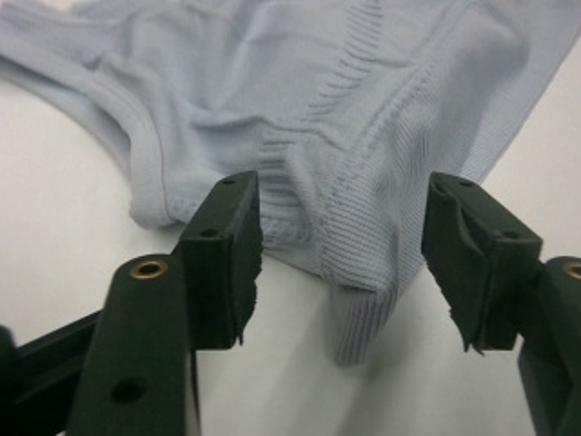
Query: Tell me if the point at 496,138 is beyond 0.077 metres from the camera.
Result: Yep
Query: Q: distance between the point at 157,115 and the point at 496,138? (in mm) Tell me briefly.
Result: The 3D distance between the point at 157,115 and the point at 496,138 comes to 147 millimetres.
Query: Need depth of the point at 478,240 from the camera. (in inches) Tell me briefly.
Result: The distance from the camera to the point at 478,240 is 3.1 inches.
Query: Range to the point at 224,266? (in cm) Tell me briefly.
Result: Along the camera's viewing axis, the point at 224,266 is 7.7 centimetres out.
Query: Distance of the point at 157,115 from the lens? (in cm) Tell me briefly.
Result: From the viewpoint of this photo, the point at 157,115 is 17.9 centimetres away.
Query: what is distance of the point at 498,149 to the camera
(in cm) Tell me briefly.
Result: The point at 498,149 appears at a camera distance of 15.7 centimetres.
